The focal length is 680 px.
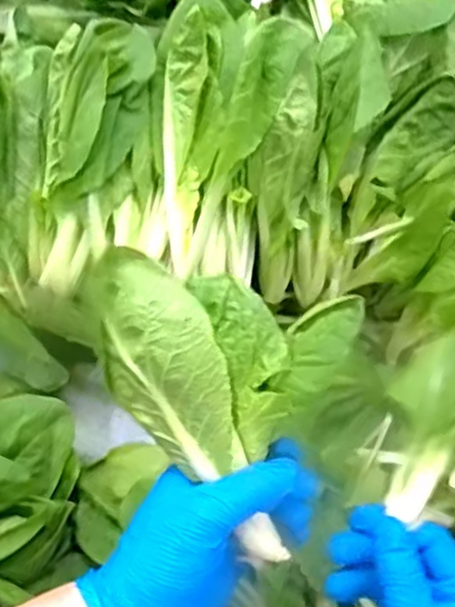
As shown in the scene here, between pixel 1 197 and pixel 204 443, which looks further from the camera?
pixel 1 197

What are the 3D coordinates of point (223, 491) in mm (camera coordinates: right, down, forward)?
(-2, 101, 351)

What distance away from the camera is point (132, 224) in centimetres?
47.5

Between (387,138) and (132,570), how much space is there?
32.7cm

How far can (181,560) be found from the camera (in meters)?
0.33

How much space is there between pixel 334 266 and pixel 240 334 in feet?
0.52

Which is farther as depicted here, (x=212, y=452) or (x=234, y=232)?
(x=234, y=232)

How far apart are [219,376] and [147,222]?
167 millimetres

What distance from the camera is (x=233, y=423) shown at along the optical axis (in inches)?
14.28

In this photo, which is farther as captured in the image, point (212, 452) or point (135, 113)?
point (135, 113)

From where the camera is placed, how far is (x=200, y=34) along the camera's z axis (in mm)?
439

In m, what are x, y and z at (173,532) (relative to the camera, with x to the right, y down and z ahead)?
(-0.028, 0.119, 0.340)

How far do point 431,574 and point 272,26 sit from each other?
33.3cm

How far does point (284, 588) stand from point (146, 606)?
0.17 metres

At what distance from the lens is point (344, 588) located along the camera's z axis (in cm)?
37.6

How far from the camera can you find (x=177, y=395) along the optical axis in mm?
354

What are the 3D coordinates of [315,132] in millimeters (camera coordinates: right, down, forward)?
(57, -104, 440)

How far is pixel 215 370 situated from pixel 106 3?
28.3 centimetres

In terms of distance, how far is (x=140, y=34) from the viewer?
0.46 meters

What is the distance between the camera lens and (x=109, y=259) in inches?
14.09

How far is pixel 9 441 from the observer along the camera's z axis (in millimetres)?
510
